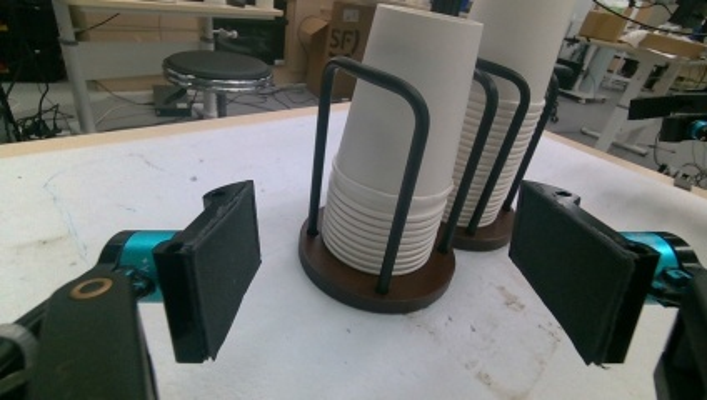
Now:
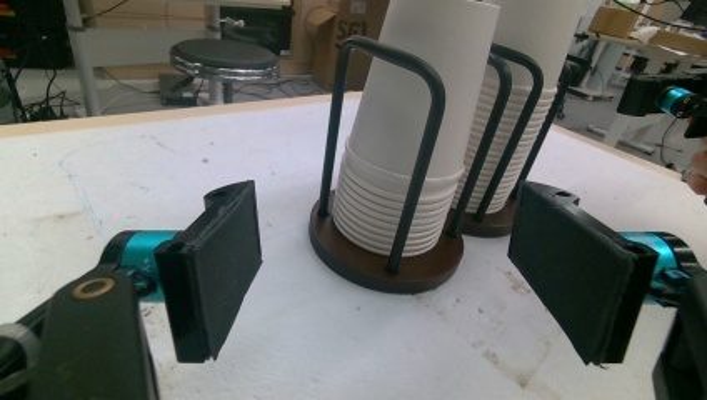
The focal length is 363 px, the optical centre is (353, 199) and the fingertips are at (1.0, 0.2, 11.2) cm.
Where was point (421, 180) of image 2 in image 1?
[408, 198]
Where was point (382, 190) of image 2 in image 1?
[370, 210]
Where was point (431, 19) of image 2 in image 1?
[414, 40]
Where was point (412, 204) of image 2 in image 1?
[401, 221]
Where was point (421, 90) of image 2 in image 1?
[405, 110]
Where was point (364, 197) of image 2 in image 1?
[352, 216]
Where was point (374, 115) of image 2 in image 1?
[360, 135]
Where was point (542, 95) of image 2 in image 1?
[530, 109]
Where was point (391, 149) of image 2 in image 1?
[377, 168]
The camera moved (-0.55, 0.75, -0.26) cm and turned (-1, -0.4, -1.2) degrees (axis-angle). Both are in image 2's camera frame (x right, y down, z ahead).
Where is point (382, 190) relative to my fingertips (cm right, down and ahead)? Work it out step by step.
Match in image 1: (370, 210)
Lens distortion: small
Without the rotation = (370, 210) rotated by (1, 0.4, 1.2) degrees = (372, 204)
Parallax in y = 204 - 190 = 14 px
Pixels from centre = 204 - 199 = 5 px
Depth = (focal length * move down - pixels from centre * move ahead) / parallax = (363 * 0.75 - 5 * (-0.26)) / 14 = (272.25 - (-1.3)) / 14 = 273.55 / 14 = 19.5 cm
Right of the camera = (x - centre x) * depth / focal length = (382 - 353) * 19.5 / 363 = 1.6 cm
Down from the camera = (y - centre y) * depth / focal length = (190 - 199) * 19.5 / 363 = -0.5 cm
Offset = (right, down, depth) - fingertips = (1.6, -0.5, 19.5) - (1.0, 0.2, 11.2) = (0.6, -0.7, 8.3) cm
Between the fingers? no
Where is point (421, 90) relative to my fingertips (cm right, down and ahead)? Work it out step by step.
Match in image 1: (405, 110)
Lens distortion: small
Without the rotation = (405, 110) rotated by (1, 0.4, 1.2) degrees = (410, 104)
Parallax in y = 104 - 90 = 14 px
Pixels from centre = 104 - 199 = -95 px
Depth = (focal length * move down - pixels from centre * move ahead) / parallax = (363 * 0.75 - (-95) * (-0.26)) / 14 = (272.25 - 24.7) / 14 = 247.55 / 14 = 17.7 cm
Right of the camera = (x - centre x) * depth / focal length = (421 - 353) * 17.7 / 363 = 3.3 cm
Down from the camera = (y - centre y) * depth / focal length = (90 - 199) * 17.7 / 363 = -5.3 cm
Offset = (right, down, depth) - fingertips = (3.3, -5.3, 17.7) - (1.0, 0.2, 11.2) = (2.3, -5.5, 6.5) cm
Between the fingers? no
